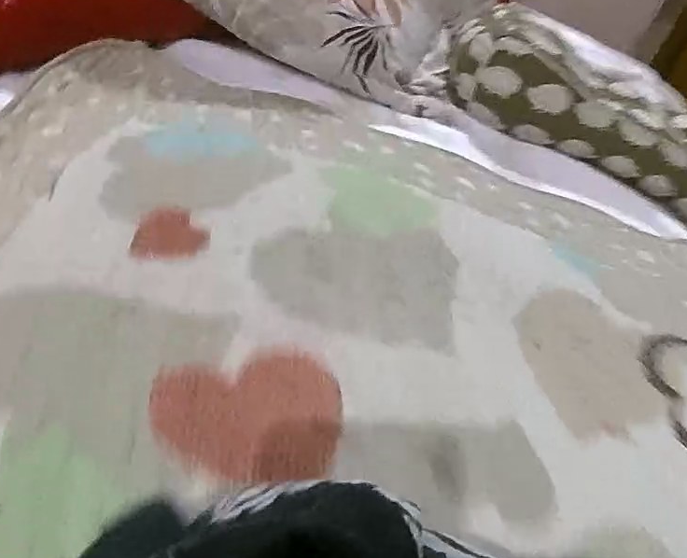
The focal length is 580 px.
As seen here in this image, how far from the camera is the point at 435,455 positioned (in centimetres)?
26.8

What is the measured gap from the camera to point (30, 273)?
0.288 meters

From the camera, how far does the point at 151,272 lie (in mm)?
309

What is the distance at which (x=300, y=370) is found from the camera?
0.936ft

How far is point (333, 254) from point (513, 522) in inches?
7.31

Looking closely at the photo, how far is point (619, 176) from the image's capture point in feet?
1.818

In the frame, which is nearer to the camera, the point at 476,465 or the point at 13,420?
the point at 13,420

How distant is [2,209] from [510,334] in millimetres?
328

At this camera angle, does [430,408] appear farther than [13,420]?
Yes

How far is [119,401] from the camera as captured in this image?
0.816 feet

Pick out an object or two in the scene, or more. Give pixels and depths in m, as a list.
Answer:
- heart-patterned bedspread [313, 278]: 0.331 m
- dotted pillow [611, 138]: 0.537 m

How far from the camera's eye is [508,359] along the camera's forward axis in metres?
0.328

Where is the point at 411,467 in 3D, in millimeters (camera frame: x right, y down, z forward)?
(32, 89, 259)

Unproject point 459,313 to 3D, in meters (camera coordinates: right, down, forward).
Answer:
(0.070, 0.020, 0.344)

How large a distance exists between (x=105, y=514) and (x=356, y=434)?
0.123 metres

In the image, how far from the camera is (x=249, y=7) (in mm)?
489

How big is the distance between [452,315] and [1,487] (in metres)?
0.262

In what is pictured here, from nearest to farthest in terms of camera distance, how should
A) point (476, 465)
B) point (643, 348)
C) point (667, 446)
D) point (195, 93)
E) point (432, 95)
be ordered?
point (476, 465), point (667, 446), point (643, 348), point (195, 93), point (432, 95)
